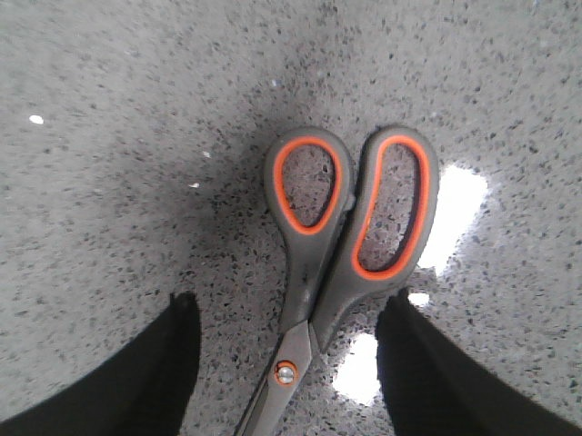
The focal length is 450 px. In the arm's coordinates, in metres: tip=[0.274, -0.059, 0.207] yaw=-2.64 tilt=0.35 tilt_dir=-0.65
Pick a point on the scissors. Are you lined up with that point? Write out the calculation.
Scissors: at (350, 213)
Going straight down, the gripper lands at: (313, 267)
Gap right in the image ≈ 0.016 m
Gap up in the image ≈ 0.024 m
Image right, in the arm's axes = (cos(yaw), sin(yaw)) = (cos(-2.64), sin(-2.64)) = (-0.877, -0.481)
Image up, in the arm's axes = (-sin(yaw), cos(yaw)) = (0.481, -0.877)
Move = gap right × image right + gap up × image up = 0.016 × (-0.877, -0.481) + 0.024 × (0.481, -0.877) = (-0.002, -0.029) m
Goal = tip + move = (0.274, -0.059) + (-0.002, -0.029) = (0.272, -0.088) m
Length of the move = √((-0.002)² + (-0.029)²) = 0.029 m
Lined up (within 0.02 m)? 0.029 ≥ 0.02, so no
